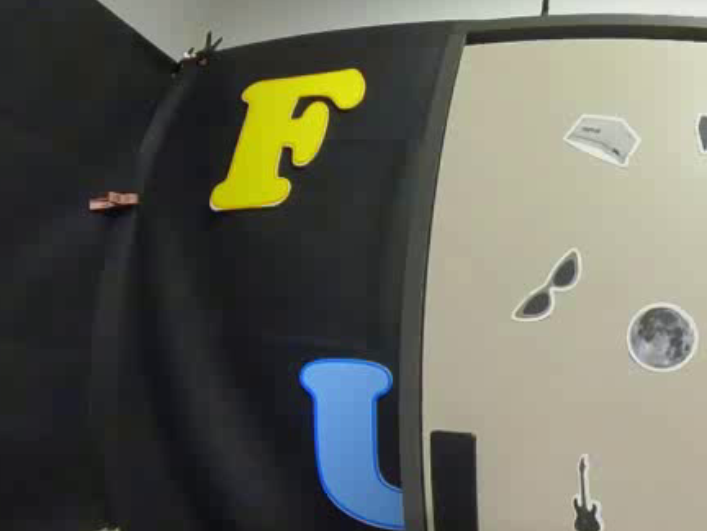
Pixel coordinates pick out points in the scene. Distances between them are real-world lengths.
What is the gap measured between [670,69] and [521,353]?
223 millimetres

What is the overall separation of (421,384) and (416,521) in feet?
0.303

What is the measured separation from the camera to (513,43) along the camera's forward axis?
331 mm

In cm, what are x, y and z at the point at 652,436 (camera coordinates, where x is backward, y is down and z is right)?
(-23.3, 10.3, 15.0)

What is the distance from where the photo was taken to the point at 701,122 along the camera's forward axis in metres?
0.260

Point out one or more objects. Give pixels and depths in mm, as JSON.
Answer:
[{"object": "door", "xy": [670, 389], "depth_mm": 235}]

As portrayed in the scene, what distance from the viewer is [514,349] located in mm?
279

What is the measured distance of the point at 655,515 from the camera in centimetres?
22.2

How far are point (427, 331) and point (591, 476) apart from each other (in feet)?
0.427

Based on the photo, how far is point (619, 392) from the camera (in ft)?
0.810

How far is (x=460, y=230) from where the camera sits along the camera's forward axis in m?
0.310

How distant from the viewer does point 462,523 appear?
0.270m

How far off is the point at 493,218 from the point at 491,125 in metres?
0.071

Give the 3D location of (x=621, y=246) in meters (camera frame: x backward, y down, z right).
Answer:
(-0.265, -0.014, 0.143)

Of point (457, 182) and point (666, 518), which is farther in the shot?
point (457, 182)

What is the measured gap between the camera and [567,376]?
262 mm

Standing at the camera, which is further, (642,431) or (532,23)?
(532,23)
